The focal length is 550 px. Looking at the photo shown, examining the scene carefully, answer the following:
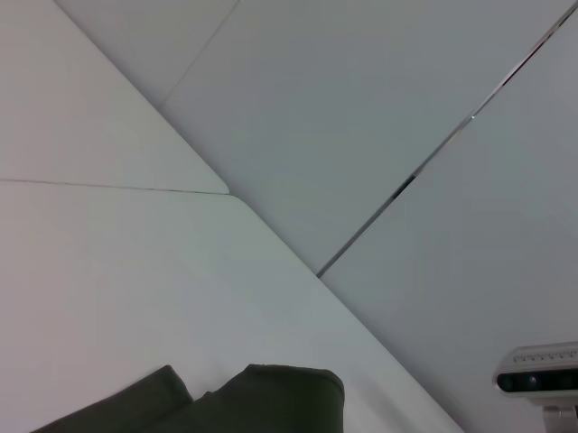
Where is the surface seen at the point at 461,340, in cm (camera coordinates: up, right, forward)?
(-16.1, 23.7, 73.4)

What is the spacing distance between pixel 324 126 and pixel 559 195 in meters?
0.317

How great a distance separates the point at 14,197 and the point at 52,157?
104mm

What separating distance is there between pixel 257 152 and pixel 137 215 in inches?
12.18

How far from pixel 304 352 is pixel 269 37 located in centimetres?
47.5

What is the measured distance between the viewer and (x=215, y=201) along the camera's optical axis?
750 mm

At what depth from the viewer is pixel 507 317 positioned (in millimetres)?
712

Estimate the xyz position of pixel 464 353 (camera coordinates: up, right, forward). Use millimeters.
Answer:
(-177, 241, 734)

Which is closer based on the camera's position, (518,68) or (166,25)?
(518,68)

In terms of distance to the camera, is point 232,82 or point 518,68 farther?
point 232,82

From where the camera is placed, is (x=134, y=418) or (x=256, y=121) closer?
(x=134, y=418)

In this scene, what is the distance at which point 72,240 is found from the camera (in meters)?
0.448

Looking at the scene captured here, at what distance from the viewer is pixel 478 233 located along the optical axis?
28.37 inches

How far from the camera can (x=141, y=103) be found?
86.2 cm

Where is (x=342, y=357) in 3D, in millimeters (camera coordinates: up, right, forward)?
(-159, 69, 633)

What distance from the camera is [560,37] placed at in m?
0.668

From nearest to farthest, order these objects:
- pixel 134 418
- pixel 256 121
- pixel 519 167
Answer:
pixel 134 418 < pixel 519 167 < pixel 256 121

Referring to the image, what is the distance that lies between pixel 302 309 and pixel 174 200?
20.2cm

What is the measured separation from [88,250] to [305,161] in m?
0.417

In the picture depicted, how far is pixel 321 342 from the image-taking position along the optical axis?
0.627 meters

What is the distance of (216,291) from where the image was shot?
546mm

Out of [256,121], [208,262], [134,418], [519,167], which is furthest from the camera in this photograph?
[256,121]

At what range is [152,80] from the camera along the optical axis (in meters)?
0.893
